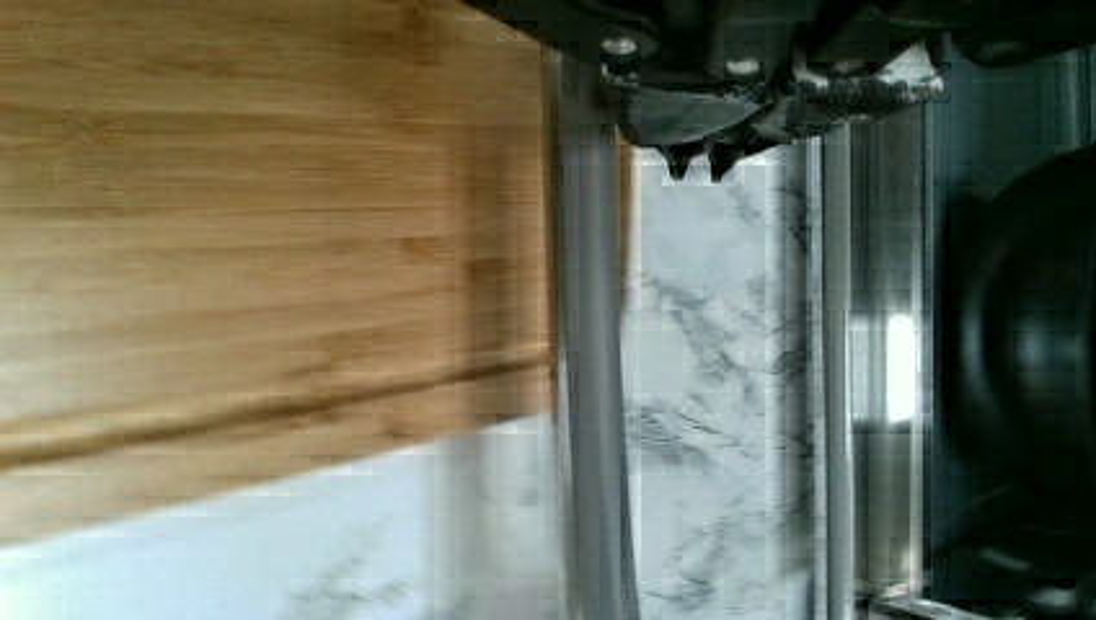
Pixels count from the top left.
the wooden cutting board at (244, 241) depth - 7 inches
